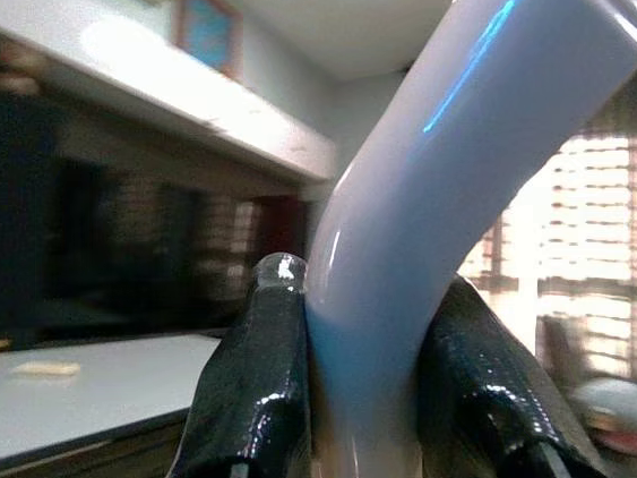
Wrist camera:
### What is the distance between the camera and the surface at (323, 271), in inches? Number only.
2.7

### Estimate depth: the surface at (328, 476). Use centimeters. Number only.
7.6

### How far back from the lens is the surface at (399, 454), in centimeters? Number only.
7.4

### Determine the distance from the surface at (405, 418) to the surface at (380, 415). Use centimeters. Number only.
0.4

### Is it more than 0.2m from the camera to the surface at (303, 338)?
No.

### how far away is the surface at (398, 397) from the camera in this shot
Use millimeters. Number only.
71

